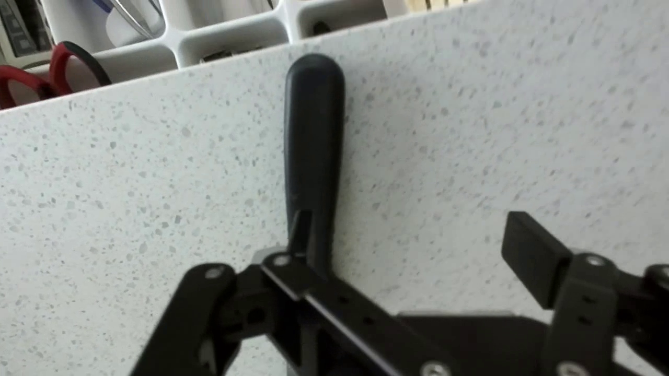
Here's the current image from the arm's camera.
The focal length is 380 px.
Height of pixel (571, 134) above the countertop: 0.0 cm
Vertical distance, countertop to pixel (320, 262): 1.6 cm
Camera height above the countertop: 20.5 cm
